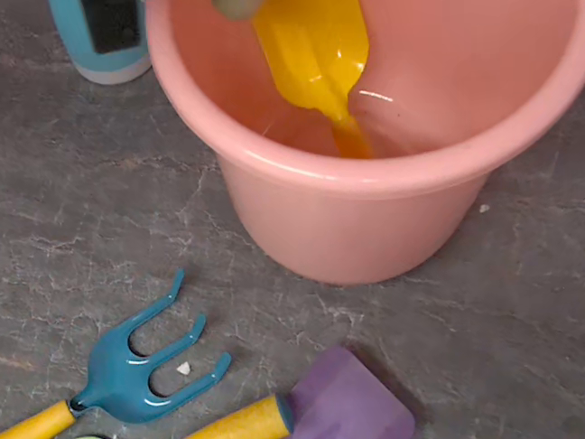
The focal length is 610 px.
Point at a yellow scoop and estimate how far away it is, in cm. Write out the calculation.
Pixel: (309, 24)
Opposite edges: (270, 68), (368, 44)
Apparent size = √((368 − 270)² + (68 − 44)²) = 101 px
True size ≈ 6.6 cm
Depth = focal length × true size ÷ apparent size = 610 × 6.6 ÷ 101 = 39.9 cm
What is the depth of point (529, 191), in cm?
44.1
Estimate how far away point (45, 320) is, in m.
0.45
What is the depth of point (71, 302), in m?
0.46
